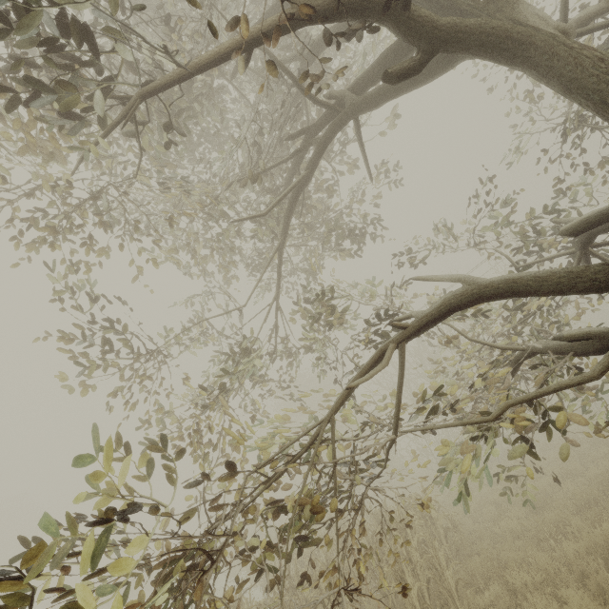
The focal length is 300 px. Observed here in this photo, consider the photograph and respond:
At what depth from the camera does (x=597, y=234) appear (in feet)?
11.4

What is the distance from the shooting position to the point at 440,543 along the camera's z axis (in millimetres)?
7891

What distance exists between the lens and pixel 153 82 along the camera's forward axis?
2818 millimetres

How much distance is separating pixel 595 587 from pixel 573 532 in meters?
2.39

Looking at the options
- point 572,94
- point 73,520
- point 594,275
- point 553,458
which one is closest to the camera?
point 73,520

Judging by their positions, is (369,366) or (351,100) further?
(351,100)

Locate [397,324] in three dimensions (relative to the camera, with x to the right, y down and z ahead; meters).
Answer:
(0.90, 0.19, 2.95)

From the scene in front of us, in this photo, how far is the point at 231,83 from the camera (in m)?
6.15

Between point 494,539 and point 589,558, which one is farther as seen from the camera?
point 494,539

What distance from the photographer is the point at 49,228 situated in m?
3.60

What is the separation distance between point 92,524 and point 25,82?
3.14m

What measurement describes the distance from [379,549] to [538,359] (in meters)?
5.89

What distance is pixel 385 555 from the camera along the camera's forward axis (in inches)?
250

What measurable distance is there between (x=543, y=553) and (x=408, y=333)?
307 inches

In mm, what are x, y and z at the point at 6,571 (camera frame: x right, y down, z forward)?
(-1439, 1287, 1469)

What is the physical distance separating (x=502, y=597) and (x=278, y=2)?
11.0 metres

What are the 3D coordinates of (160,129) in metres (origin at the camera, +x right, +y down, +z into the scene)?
(-2.19, -2.65, 4.63)

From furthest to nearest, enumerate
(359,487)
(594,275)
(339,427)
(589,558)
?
(339,427) > (359,487) > (589,558) > (594,275)

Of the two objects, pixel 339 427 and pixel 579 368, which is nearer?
pixel 579 368

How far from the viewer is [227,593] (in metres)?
2.49

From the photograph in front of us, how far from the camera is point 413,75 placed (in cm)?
266

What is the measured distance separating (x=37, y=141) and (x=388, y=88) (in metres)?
4.17

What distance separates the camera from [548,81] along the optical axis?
104 inches
